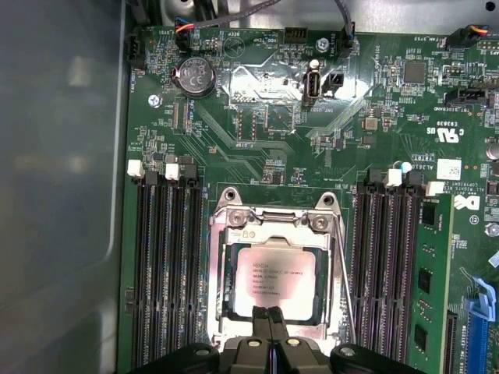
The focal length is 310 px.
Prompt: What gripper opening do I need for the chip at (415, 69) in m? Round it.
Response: Approximately 0.01 metres.

